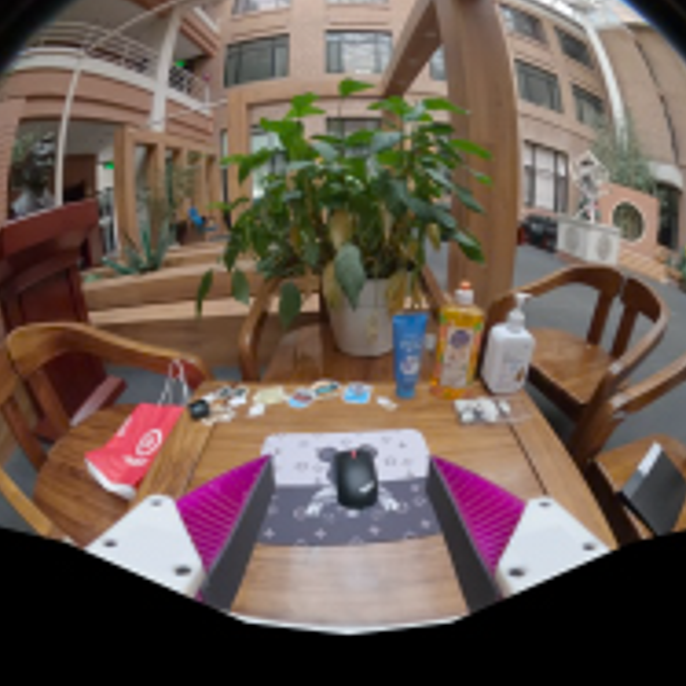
the point at (86,276) camera range (meters) = 2.6
depth of the point at (577,295) (meters) = 3.1
deeper of the point at (489,265) and the point at (111,475) = point at (489,265)
Euclidean the point at (111,475)–the point at (86,276) (meters) = 3.3
farther from lens, the point at (511,563) or the point at (368,86) = point at (368,86)
3D distance between the point at (489,265) and the point at (185,331) (meters) = 1.7
dist the point at (511,563) to the point at (368,86) (meters) = 1.0
